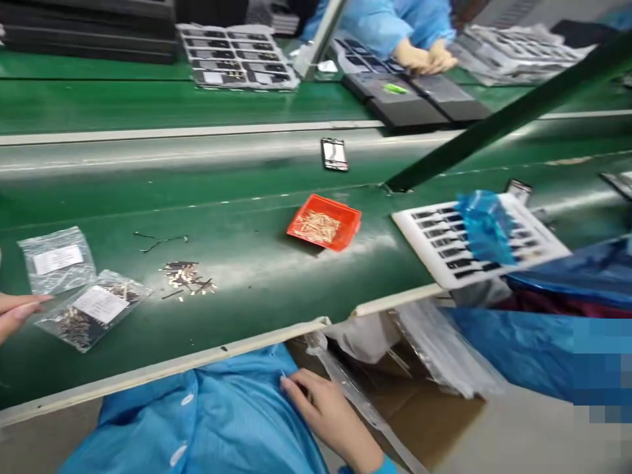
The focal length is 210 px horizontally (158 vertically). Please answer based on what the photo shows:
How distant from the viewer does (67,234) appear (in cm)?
25.2

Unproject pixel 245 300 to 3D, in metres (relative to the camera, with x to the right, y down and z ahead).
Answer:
(-0.129, 0.163, 0.379)

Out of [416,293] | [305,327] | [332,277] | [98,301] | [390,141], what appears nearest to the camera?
[98,301]

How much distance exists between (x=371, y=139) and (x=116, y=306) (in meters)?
0.947

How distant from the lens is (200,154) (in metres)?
0.494

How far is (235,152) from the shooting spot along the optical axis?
0.546 m

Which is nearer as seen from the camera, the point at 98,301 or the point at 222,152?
the point at 98,301

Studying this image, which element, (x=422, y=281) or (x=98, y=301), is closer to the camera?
(x=98, y=301)

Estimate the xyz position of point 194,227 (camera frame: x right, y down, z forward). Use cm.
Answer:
(-24.7, -2.6, 38.0)

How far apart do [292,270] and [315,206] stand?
0.210 m

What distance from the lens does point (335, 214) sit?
21.07 inches

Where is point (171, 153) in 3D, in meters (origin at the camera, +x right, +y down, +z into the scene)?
(-0.369, -0.301, 0.457)

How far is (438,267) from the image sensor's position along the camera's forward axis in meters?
0.615

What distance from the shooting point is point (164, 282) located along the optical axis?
316 mm

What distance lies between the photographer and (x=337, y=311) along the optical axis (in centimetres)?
46.7

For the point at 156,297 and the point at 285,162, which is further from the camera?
the point at 285,162

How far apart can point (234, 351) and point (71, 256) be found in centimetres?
37.1

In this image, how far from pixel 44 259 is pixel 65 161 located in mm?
337

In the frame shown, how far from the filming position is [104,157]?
0.371m

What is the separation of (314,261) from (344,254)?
80 mm

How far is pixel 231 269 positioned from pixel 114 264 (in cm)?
22.4

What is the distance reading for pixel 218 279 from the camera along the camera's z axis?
1.205 feet

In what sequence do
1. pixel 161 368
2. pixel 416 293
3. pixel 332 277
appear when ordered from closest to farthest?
pixel 161 368 < pixel 332 277 < pixel 416 293
